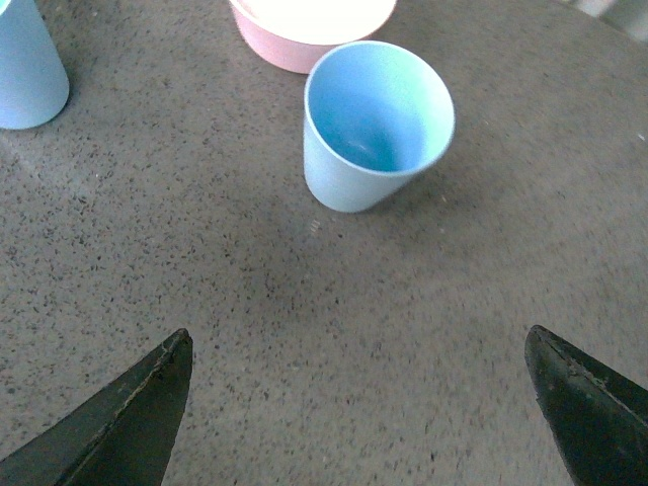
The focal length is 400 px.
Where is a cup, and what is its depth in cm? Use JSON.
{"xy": [379, 120], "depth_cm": 24.8}
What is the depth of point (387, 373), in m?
0.246
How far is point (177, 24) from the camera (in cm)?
28.5
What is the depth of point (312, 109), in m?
0.208
